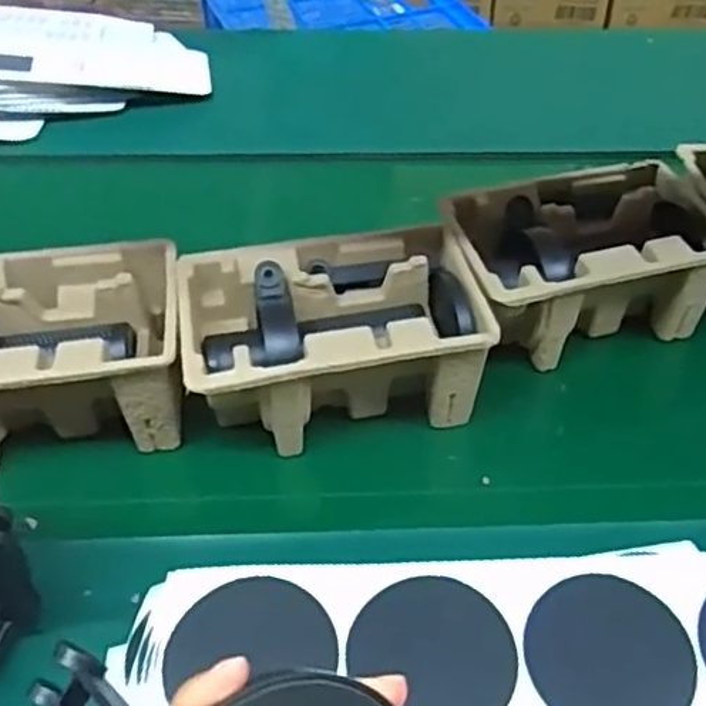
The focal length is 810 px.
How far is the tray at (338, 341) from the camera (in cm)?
64.3
